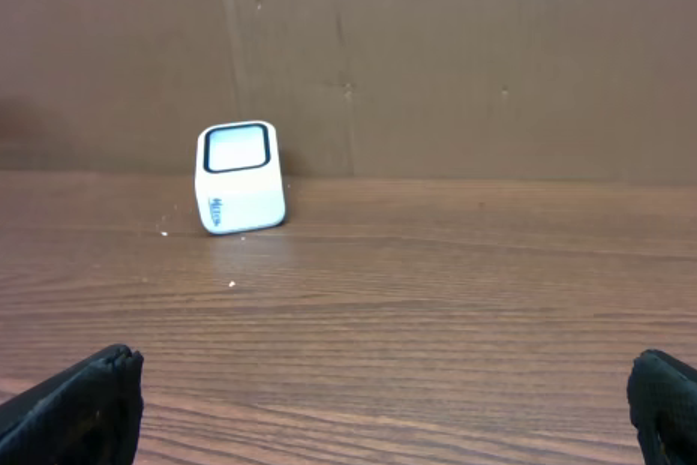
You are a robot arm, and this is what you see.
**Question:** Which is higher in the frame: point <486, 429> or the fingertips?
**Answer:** the fingertips

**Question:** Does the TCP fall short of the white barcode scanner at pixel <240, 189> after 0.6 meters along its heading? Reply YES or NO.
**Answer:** NO

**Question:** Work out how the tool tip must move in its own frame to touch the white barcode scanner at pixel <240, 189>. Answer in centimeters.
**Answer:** 16.7 left / 13.6 down / 39.2 forward

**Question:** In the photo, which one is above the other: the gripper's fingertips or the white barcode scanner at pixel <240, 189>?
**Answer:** the white barcode scanner at pixel <240, 189>

